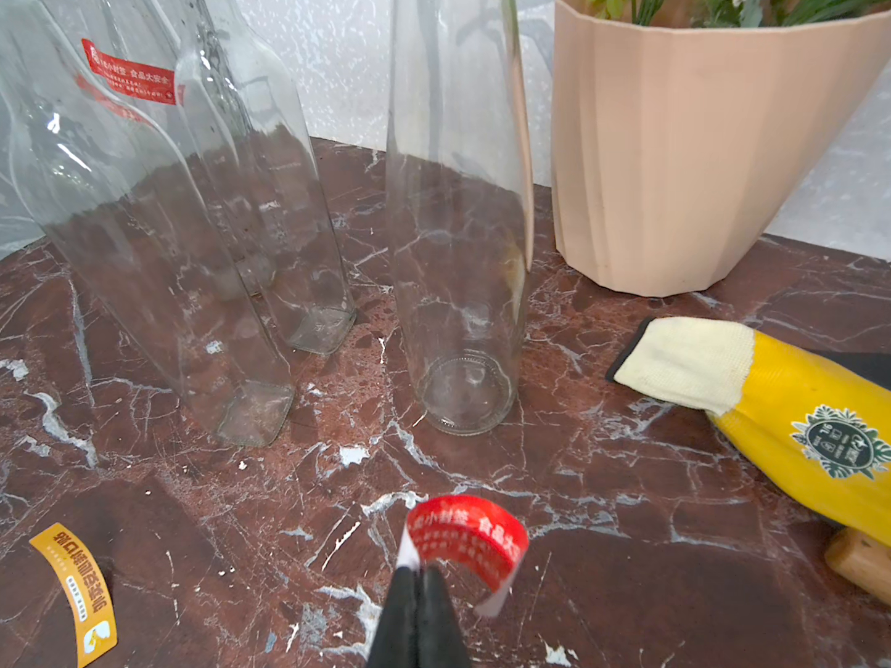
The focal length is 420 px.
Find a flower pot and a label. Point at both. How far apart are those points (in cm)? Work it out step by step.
Flower pot: pixel (697, 119), depth: about 23.5 cm
Label: pixel (72, 561), depth: about 24.8 cm
Offset in the image plane: about 43.6 cm
Depth offset = 24.8 - 23.5 = 1.3 cm
Total distance = sqrt(offset in the image plane^2 + depth offset^2) = sqrt(43.6^2 + 1.3^2) = 43.6 cm
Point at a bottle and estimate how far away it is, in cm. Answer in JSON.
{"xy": [101, 175], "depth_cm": 17.1}
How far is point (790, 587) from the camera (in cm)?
21.2
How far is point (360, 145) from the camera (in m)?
0.637
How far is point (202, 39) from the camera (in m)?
0.209
